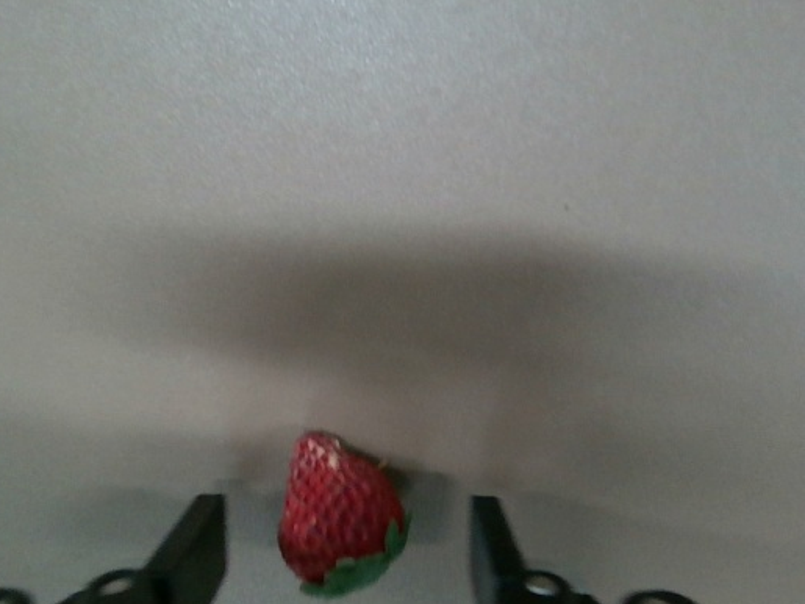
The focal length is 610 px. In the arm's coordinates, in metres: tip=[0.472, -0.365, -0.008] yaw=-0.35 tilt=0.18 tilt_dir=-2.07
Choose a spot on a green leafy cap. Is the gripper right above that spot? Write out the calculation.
Green leafy cap: at (352, 576)
Spot straight below the gripper: (346, 524)
Offset right in the picture ≈ 0.004 m
Offset up in the picture ≈ 0.005 m (measured parallel to the ground, though from here the point appears below the landing spot)
Picture right, in the arm's axes = (cos(yaw), sin(yaw)) = (cos(-0.35), sin(-0.35)) = (0.939, -0.343)
Picture up, in the arm's axes = (-sin(yaw), cos(yaw)) = (0.343, 0.939)
Move = offset right × picture right + offset up × picture up = 0.004 × (0.939, -0.343) + 0.005 × (0.343, 0.939) = (0.005, 0.003) m
Goal = tip + move = (0.472, -0.365) + (0.005, 0.003) = (0.477, -0.362) m
Distance to move = √(0.005² + 0.003²) = 0.006 m
Lined up (within 0.02 m)? 0.006 < 0.02, so yes
